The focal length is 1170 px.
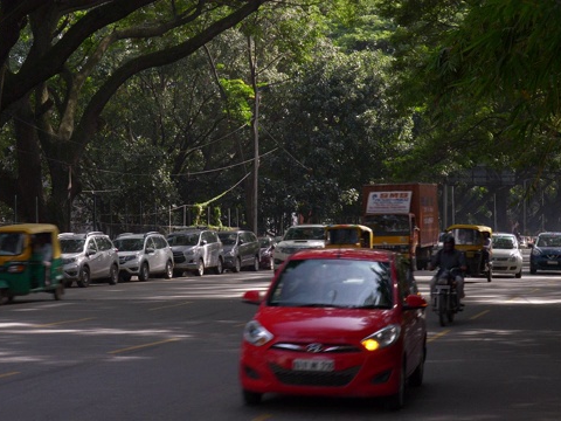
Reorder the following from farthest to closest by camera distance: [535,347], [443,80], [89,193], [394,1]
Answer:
[89,193]
[394,1]
[535,347]
[443,80]

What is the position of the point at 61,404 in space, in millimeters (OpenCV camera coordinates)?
(-2178, 1922, 11582)

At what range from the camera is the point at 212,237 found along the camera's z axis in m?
49.5

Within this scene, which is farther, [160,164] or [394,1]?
[160,164]

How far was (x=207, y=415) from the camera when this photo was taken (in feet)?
36.0

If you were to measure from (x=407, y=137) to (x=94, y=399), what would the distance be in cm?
5573

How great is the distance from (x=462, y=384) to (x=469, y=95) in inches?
133

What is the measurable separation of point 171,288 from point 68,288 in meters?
4.03

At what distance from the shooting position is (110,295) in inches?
1244

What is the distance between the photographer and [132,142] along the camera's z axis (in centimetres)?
6209

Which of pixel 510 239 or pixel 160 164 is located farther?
pixel 160 164

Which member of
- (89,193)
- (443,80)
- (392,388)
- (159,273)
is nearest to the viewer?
(392,388)

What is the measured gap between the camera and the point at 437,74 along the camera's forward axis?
13.9 metres

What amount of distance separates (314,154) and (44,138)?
24.3m

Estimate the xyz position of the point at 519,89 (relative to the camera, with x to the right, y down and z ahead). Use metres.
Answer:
(2.20, -1.11, 10.76)

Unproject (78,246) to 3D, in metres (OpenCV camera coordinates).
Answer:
(-6.55, 1.16, 37.89)

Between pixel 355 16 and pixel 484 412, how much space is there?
3576 centimetres

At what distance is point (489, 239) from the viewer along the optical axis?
140 ft

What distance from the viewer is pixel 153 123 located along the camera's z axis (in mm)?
63135

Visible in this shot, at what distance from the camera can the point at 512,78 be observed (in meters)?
10.5

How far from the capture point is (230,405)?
11698 mm

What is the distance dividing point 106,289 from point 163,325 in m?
14.6

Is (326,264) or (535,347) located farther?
(535,347)
